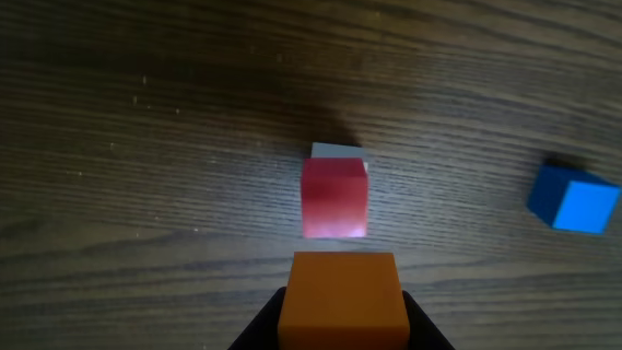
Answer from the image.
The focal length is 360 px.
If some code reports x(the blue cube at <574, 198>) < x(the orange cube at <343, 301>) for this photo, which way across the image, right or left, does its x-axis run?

left

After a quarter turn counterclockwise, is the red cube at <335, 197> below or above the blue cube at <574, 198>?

below

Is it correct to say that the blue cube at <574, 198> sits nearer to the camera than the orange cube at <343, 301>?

no

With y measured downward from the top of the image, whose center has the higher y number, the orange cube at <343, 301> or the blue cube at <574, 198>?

the orange cube

